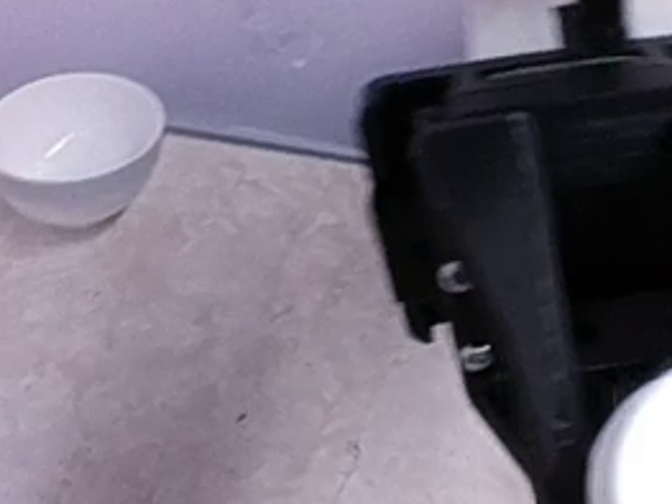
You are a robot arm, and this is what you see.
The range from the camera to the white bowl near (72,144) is 588 mm.
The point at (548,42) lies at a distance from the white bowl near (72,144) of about 460 mm.
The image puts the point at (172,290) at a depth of 538 mm.
